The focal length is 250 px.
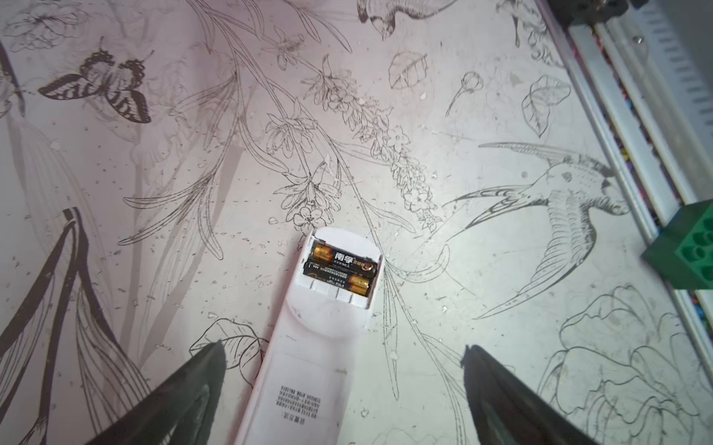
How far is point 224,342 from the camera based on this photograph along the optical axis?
0.164 metres

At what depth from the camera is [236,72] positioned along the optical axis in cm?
21.5

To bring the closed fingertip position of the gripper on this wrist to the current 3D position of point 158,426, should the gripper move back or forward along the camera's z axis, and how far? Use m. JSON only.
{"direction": "back", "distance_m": 0.033}

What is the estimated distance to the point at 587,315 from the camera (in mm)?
183

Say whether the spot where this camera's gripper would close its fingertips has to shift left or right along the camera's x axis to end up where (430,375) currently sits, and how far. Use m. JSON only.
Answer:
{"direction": "right", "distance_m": 0.059}

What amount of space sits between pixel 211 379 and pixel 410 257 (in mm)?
140

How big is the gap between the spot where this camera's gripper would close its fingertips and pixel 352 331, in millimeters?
62

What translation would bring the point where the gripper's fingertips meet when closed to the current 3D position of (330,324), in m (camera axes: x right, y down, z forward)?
(-0.006, 0.011, 0.059)

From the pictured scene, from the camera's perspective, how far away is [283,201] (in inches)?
7.46

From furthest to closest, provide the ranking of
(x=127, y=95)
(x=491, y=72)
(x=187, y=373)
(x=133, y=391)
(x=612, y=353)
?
(x=491, y=72) > (x=127, y=95) > (x=612, y=353) > (x=133, y=391) > (x=187, y=373)

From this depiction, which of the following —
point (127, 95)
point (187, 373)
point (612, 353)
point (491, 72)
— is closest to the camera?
point (187, 373)

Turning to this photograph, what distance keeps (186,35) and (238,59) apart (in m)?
0.052

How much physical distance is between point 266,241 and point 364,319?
8.5 centimetres

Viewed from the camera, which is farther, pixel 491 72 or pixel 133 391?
pixel 491 72

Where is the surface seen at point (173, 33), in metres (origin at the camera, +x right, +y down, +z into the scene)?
(-0.148, -0.152, 0.221)

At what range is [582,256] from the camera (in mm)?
193

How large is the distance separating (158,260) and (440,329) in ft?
0.658

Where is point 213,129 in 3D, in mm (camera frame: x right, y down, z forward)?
(-103, -66, 201)

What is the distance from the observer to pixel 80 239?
0.571 feet

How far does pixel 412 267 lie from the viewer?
184 mm

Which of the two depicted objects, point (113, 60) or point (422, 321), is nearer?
point (422, 321)

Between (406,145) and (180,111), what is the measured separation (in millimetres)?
186

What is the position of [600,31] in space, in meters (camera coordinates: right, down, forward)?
(0.259, -0.174, 0.251)

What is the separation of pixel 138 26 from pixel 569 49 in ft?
1.324

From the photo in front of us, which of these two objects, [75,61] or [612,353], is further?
[75,61]

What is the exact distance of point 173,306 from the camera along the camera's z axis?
167 mm

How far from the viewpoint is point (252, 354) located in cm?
16.4
